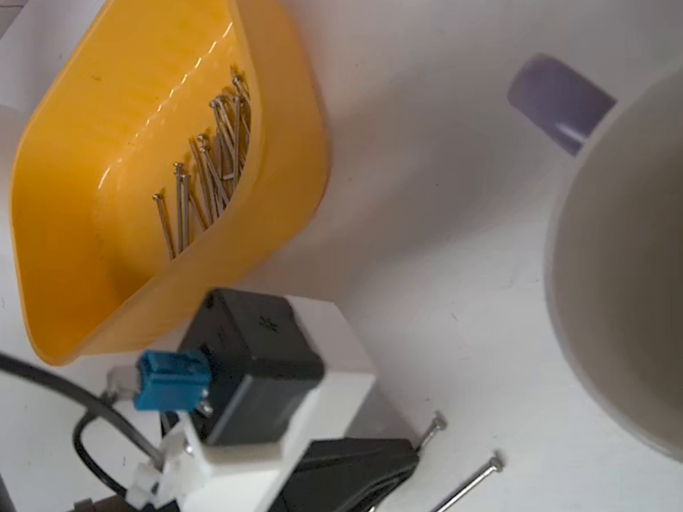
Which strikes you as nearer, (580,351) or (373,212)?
(580,351)

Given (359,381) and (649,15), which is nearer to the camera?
(359,381)

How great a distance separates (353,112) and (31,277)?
0.251m

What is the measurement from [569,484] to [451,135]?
0.490 feet

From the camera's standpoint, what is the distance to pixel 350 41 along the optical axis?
0.320 metres

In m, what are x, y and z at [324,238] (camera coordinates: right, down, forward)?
(-0.009, -0.007, 0.314)

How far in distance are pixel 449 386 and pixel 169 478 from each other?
0.136 m

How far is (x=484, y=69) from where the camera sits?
0.271 m

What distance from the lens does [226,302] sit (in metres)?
0.156

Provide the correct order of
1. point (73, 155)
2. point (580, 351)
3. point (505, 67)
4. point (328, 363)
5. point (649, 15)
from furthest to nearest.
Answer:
point (73, 155)
point (505, 67)
point (649, 15)
point (328, 363)
point (580, 351)

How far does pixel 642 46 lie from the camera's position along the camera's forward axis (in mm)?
231

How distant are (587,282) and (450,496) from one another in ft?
0.460

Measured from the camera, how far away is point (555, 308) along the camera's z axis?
0.435ft

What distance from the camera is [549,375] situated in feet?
0.762

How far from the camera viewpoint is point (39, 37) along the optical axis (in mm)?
555

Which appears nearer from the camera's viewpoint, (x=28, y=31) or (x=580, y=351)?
(x=580, y=351)

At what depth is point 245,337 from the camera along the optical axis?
0.149 m

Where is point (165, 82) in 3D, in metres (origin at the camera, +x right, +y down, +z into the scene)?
(-0.116, -0.104, 0.398)

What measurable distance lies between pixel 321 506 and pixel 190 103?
276 millimetres

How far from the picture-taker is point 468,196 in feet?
0.873

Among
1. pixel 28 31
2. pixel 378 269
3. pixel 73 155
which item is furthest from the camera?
pixel 28 31

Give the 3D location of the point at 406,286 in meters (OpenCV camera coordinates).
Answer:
(0.031, 0.015, 0.279)

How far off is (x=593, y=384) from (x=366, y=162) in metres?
0.194
